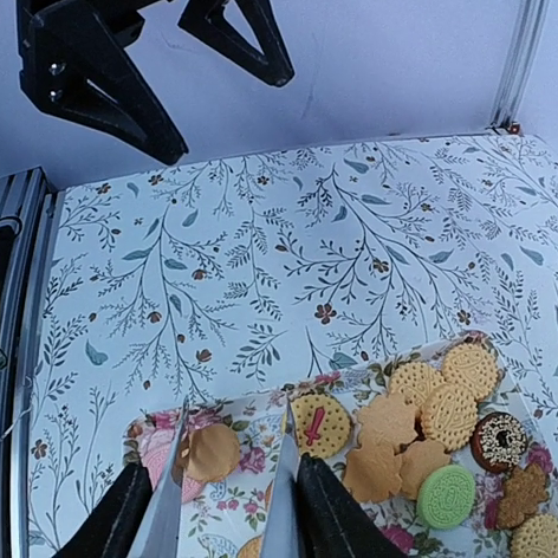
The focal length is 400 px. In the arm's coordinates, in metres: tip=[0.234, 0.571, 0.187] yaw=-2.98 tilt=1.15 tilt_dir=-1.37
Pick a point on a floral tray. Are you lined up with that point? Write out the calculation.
Floral tray: at (225, 516)
Going straight down, the gripper lands at: (247, 526)
Gap right in the picture ≈ -0.014 m
Gap up in the picture ≈ 0.007 m
Picture right, in the arm's axes = (cos(yaw), sin(yaw)) = (cos(-2.98), sin(-2.98)) = (-0.987, -0.161)
Picture up, in the arm's axes = (-sin(yaw), cos(yaw)) = (0.161, -0.987)
Move = gap right × picture right + gap up × picture up = -0.014 × (-0.987, -0.161) + 0.007 × (0.161, -0.987) = (0.015, -0.005) m
Target = tip + move = (0.234, 0.571) + (0.015, -0.005) = (0.249, 0.566) m
Length of the move = √(0.015² + (-0.005)²) = 0.016 m
Lined up (within 0.02 m)? 0.016 < 0.02, so yes
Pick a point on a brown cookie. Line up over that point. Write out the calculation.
Brown cookie: at (524, 490)
Going straight down, the gripper lands at: (247, 526)
Gap right in the picture ≈ 0.194 m
Gap up in the picture ≈ -0.011 m, after correcting for the viewing angle (in raw pixels, the point is above the landing spot)
Picture right, in the arm's axes = (cos(yaw), sin(yaw)) = (cos(-2.98), sin(-2.98)) = (-0.987, -0.161)
Picture up, in the arm's axes = (-sin(yaw), cos(yaw)) = (0.161, -0.987)
Move = gap right × picture right + gap up × picture up = 0.194 × (-0.987, -0.161) + (-0.011) × (0.161, -0.987) = (-0.193, -0.020) m
Target = tip + move = (0.234, 0.571) + (-0.193, -0.020) = (0.041, 0.551) m
Length of the move = √((-0.193)² + (-0.020)²) = 0.194 m
Already lined up (within 0.02 m)? 0.194 ≥ 0.02, so no
